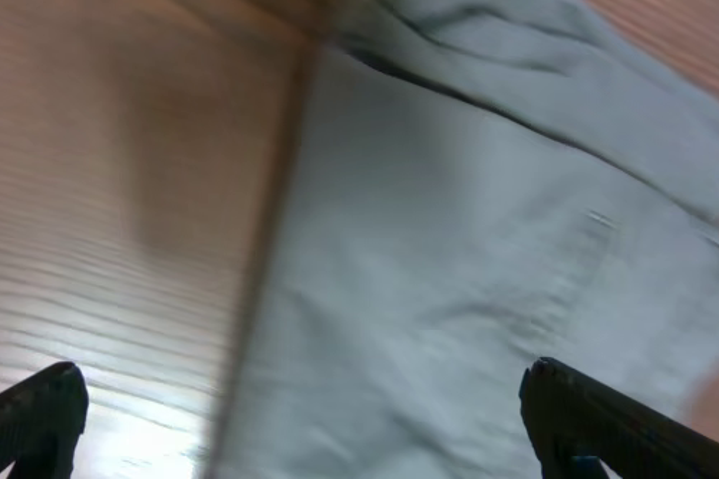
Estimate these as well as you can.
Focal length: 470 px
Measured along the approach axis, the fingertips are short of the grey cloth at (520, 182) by 17 centimeters.
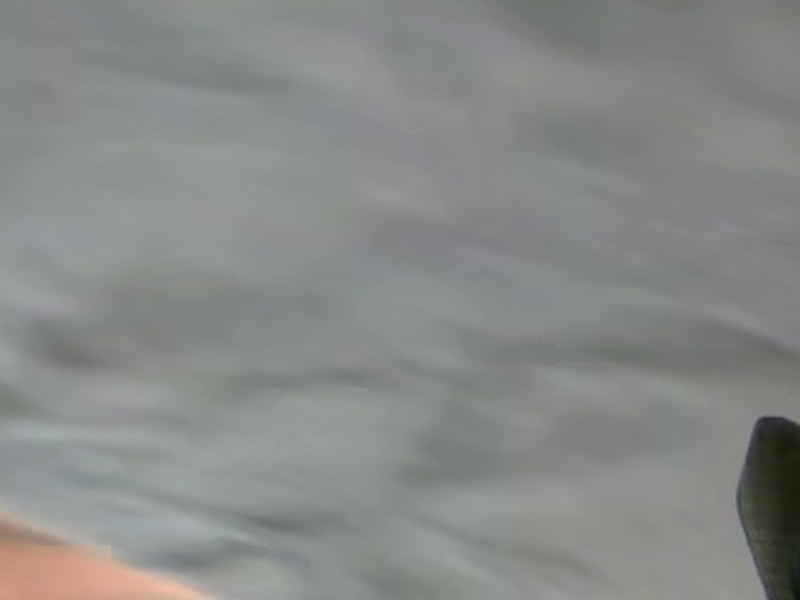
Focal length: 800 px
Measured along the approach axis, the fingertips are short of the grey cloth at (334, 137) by 14 centimeters.
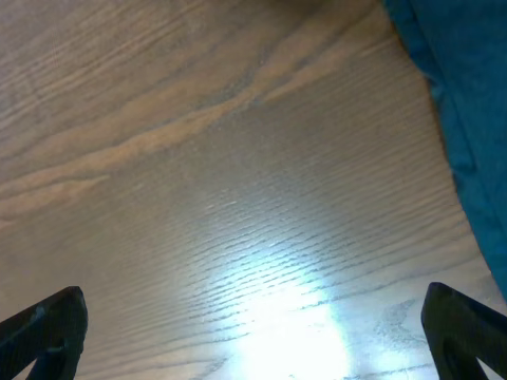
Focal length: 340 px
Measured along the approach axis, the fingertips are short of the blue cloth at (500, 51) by 16 centimeters.
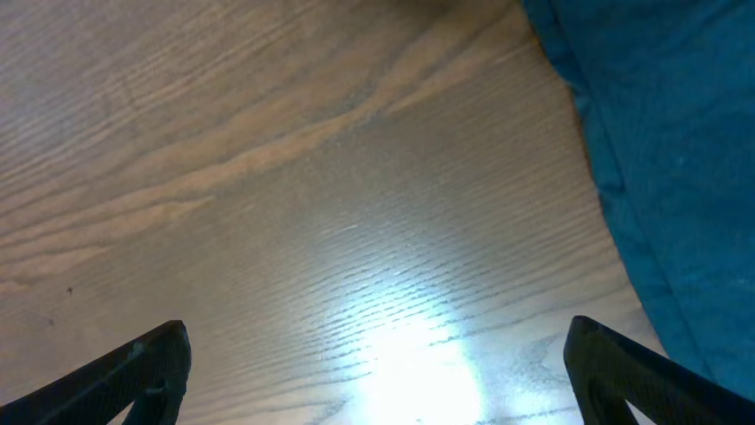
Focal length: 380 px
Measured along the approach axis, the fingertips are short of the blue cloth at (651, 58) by 16 centimeters.
